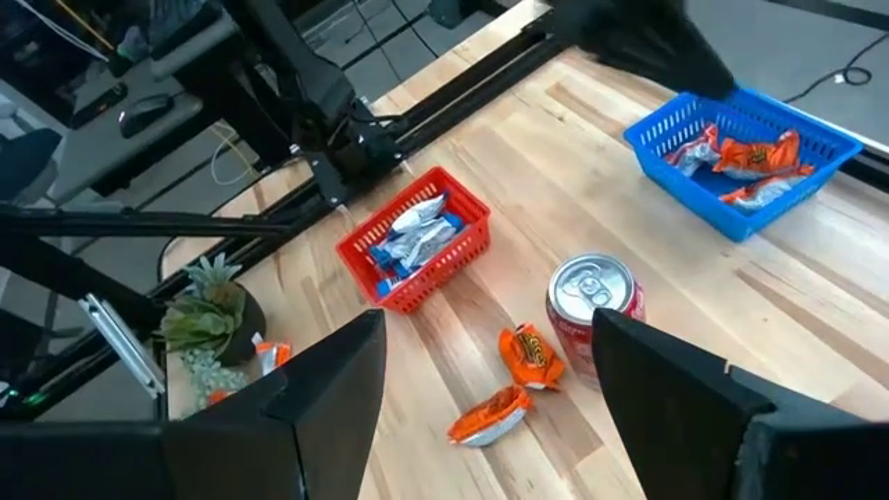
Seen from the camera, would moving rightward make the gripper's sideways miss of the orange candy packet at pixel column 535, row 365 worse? no
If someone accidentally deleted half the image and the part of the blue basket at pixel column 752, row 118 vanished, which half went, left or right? right
